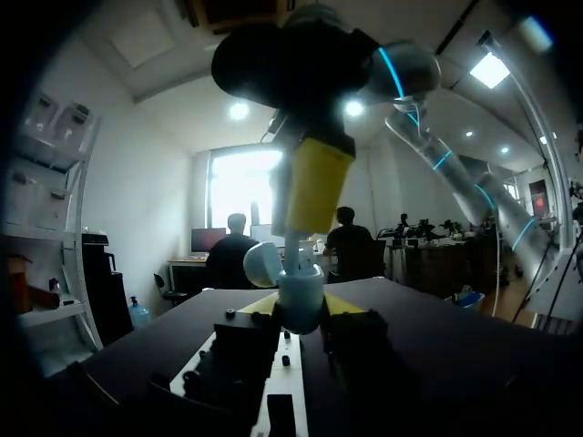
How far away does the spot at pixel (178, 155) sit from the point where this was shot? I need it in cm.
229.3 cm from the camera.

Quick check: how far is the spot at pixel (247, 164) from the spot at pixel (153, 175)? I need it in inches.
Somewhere around 57.5 in.

